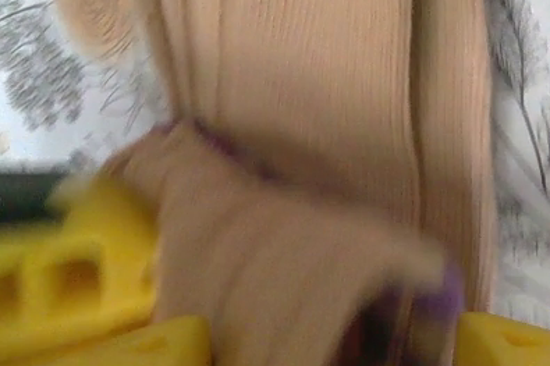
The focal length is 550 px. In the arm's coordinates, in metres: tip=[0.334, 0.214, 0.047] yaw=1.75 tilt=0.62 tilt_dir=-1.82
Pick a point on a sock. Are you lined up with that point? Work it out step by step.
Sock: pixel (330, 306)
Where the gripper would land, going straight down: (334, 340)
Gap right in the image ≈ 0.001 m
Gap up in the image ≈ 0.007 m
Image right, in the arm's axes = (cos(yaw), sin(yaw)) = (cos(1.75), sin(1.75)) = (-0.178, 0.984)
Image up, in the arm's axes = (-sin(yaw), cos(yaw)) = (-0.984, -0.178)
Move = gap right × image right + gap up × image up = 0.001 × (-0.178, 0.984) + 0.007 × (-0.984, -0.178) = (-0.007, 0.000) m
New position = tip + move = (0.334, 0.214) + (-0.007, 0.000) = (0.327, 0.214) m
Length of the move = √((-0.007)² + 0.000²) = 0.007 m
Lined up (within 0.02 m)? 0.007 < 0.02, so yes
